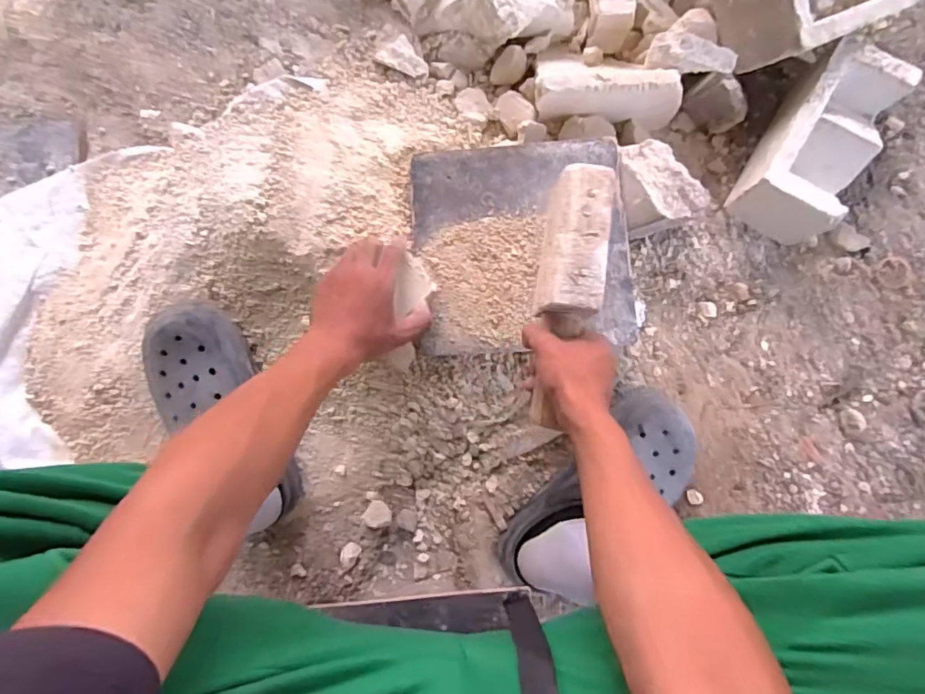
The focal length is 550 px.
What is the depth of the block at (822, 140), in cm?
66.3
